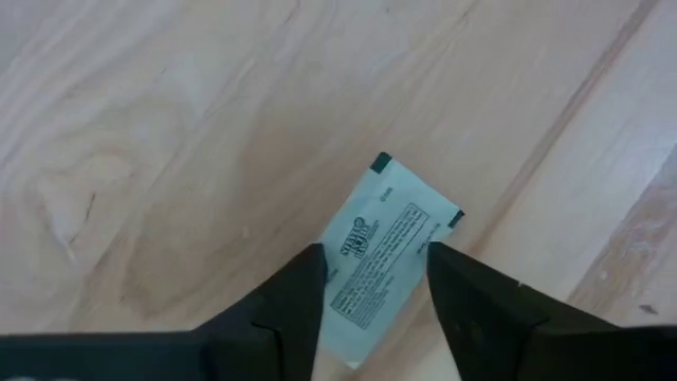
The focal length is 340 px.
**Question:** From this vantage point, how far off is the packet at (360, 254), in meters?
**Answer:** Approximately 0.099 meters.

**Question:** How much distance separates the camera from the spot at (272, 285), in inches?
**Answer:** Approximately 3.0 inches.

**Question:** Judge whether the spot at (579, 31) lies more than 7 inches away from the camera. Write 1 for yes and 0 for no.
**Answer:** 0

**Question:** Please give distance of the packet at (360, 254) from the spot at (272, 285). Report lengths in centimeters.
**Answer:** Approximately 3.1 centimeters.

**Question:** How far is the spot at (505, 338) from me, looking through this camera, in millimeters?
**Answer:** Approximately 64 millimeters.

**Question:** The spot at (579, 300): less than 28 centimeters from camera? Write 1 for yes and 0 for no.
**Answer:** 1

